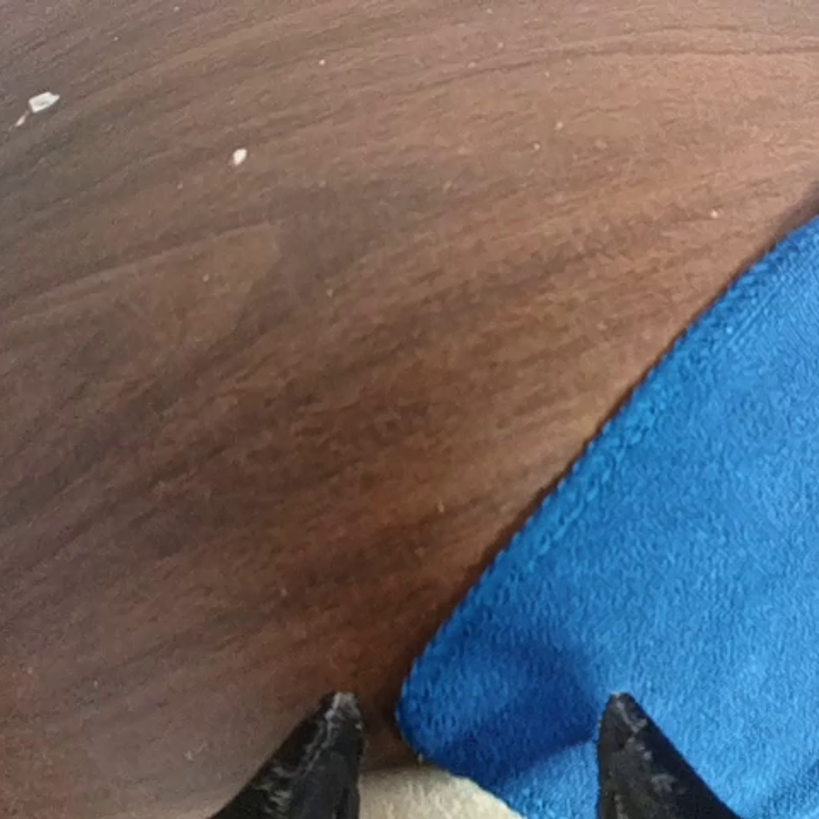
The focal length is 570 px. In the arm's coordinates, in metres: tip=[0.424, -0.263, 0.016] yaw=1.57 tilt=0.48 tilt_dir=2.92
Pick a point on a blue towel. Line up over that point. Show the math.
Blue towel: pixel (765, 558)
Going straight down, the gripper lands at: (473, 713)
Error right in the image: about 0.060 m
Error up in the image: about 0.027 m
Image right, in the arm's axes = (cos(yaw), sin(yaw)) = (cos(1.57), sin(1.57)) = (0.001, 1.000)
Image up, in the arm's axes = (-sin(yaw), cos(yaw)) = (-1.000, 0.001)
Move = error right * image right + error up * image up = 0.060 * (0.001, 1.000) + 0.027 * (-1.000, 0.001) = (-0.027, 0.060) m
New position = tip + move = (0.424, -0.263) + (-0.027, 0.060) = (0.397, -0.203) m
Distance to move = sqrt((-0.027)^2 + 0.060^2) = 0.066 m
Already lined up (within 0.02 m)? 0.066 >= 0.02, so no
